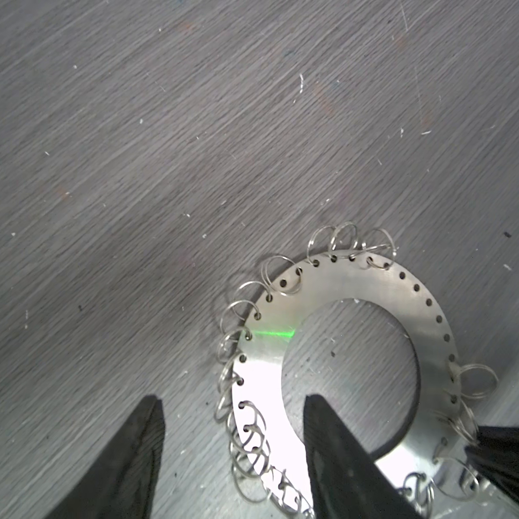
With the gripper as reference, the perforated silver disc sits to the right.
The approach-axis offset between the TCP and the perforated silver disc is 3 inches.
